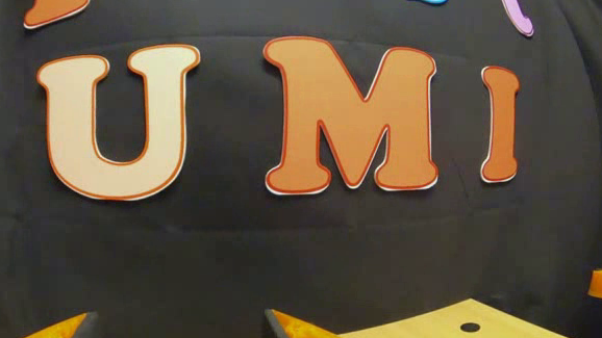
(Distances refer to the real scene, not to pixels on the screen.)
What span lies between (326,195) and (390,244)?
0.185m

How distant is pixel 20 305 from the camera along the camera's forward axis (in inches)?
18.05

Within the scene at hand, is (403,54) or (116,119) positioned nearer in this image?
(116,119)

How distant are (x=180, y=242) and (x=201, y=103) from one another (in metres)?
0.295

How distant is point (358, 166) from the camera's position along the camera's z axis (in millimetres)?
635

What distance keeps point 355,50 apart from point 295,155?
276 mm

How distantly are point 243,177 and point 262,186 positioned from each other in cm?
4.1

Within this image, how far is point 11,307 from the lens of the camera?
0.441 m

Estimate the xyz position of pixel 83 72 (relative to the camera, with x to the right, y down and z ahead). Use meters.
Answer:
(-0.404, -0.224, 0.519)

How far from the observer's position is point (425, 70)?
2.229 feet

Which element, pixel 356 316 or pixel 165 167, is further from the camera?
pixel 356 316

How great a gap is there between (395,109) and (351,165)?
6.38 inches

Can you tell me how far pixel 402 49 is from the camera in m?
0.668

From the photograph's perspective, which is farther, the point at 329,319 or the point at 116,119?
the point at 329,319

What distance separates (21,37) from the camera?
18.80 inches

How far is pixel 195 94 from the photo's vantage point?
1.857ft

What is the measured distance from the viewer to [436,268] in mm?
696

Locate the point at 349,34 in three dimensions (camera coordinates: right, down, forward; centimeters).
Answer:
(11.9, -30.6, 63.8)

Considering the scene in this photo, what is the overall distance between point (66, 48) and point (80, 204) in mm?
370

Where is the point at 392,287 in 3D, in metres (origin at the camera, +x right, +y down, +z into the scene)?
(0.218, 0.281, 0.675)

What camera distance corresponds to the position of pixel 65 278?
1.649 feet
